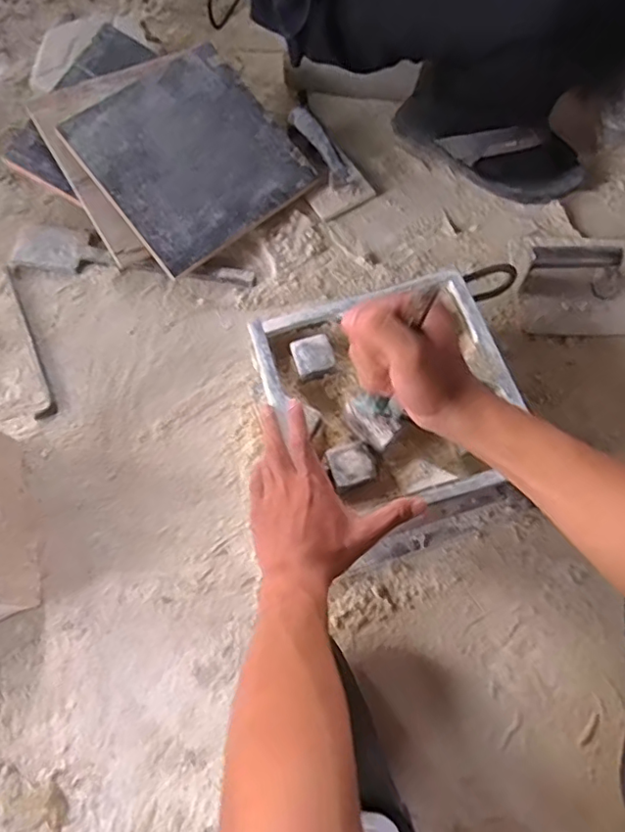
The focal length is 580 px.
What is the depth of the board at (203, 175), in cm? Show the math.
Endpoints: (134, 81), (247, 233)
Actual size ≈ 24.9 cm
Size in the image = √((247 - 134)² + (233 - 81)²) = 189 px
Depth = focal length × actual size / size in the image = 580 × 24.9 / 189 = 76.4 cm
